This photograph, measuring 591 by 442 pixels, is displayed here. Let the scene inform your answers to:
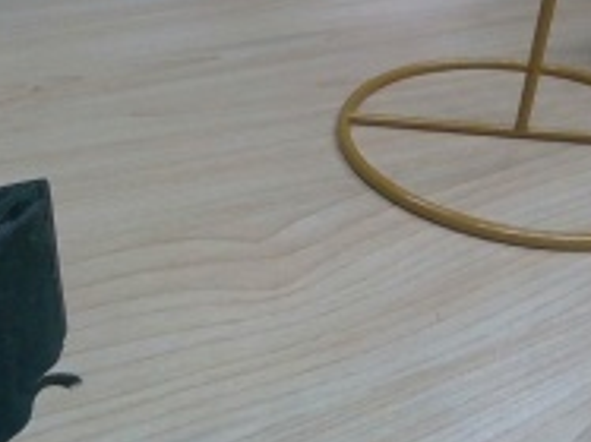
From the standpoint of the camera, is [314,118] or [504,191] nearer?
[504,191]

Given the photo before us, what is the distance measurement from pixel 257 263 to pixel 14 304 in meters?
0.148

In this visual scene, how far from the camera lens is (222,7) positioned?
0.438 m

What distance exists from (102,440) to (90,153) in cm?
14.6

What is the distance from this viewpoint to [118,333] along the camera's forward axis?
203 mm

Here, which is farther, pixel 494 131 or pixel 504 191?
pixel 494 131

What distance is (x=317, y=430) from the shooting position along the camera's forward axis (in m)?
0.173

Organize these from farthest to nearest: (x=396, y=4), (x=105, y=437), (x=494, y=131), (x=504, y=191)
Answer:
1. (x=396, y=4)
2. (x=494, y=131)
3. (x=504, y=191)
4. (x=105, y=437)

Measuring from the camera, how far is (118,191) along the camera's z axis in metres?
0.263

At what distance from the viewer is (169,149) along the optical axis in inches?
11.36

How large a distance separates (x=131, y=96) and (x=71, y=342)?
0.529 feet

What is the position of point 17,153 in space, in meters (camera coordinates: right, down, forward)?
(-0.114, -0.028, 0.288)

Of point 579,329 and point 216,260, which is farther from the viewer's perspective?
point 216,260

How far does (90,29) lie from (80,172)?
164mm

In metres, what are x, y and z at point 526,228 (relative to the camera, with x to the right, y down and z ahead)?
(0.080, 0.003, 0.233)

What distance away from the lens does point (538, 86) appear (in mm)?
337

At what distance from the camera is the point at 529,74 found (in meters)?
0.276

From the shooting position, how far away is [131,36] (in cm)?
39.5

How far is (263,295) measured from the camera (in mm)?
215

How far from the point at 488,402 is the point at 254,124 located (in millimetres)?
170

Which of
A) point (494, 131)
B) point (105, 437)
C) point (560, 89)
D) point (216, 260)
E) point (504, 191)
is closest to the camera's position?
point (105, 437)

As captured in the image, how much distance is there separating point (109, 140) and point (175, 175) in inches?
1.67

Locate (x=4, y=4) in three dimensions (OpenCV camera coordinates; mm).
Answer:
(-187, -140, 444)
